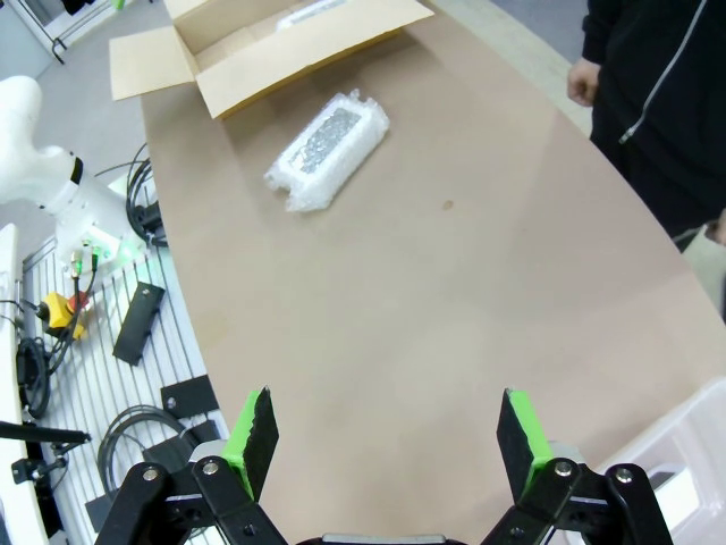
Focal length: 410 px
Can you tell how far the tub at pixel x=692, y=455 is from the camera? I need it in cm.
34.2 cm
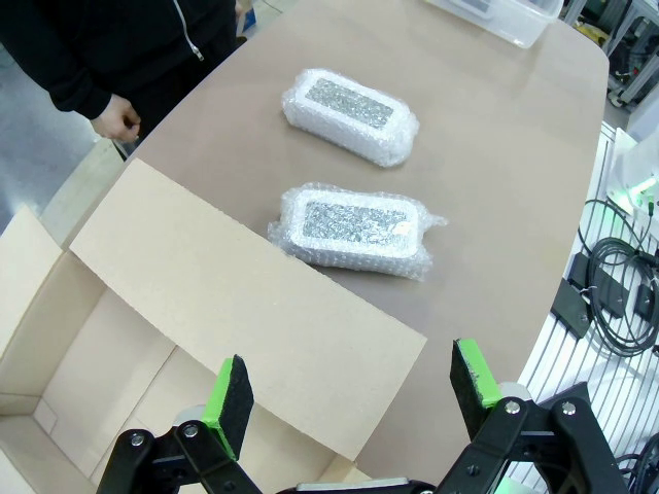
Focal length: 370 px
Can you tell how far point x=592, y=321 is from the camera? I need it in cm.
55.2 cm
